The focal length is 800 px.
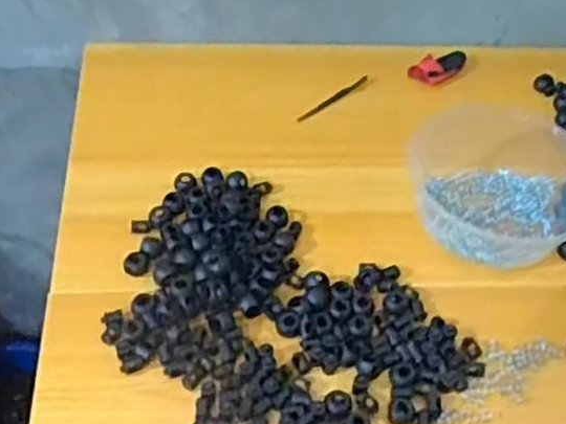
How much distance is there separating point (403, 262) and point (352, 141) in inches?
5.31

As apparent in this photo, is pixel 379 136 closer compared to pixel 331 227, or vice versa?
pixel 331 227

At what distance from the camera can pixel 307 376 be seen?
512mm

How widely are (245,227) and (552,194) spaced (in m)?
0.245

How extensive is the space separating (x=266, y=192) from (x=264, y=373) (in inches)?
6.62

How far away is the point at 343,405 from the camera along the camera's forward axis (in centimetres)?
49.3

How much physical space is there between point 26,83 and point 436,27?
1.311 ft

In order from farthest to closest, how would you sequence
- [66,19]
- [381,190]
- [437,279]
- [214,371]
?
[66,19], [381,190], [437,279], [214,371]

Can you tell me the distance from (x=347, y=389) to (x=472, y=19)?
40.5 cm

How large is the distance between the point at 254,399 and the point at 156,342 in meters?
0.076

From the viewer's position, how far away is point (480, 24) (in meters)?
0.759

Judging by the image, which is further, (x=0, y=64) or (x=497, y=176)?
(x=0, y=64)

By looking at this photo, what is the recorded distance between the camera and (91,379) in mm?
500

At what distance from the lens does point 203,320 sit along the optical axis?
0.529 metres

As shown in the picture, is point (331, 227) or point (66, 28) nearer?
point (331, 227)

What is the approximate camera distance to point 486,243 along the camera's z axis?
1.947 ft

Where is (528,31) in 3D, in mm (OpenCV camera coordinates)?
(236, -173, 773)

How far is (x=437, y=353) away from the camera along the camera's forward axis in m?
0.525

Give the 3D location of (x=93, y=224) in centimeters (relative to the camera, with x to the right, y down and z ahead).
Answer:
(-14.0, 0.9, 58.9)

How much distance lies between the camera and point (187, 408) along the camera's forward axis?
490 millimetres

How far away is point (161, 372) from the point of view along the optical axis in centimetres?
50.6

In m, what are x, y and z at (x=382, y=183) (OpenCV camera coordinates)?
(0.079, -0.023, 0.642)

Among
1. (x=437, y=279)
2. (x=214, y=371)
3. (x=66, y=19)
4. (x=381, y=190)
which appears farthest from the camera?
(x=66, y=19)
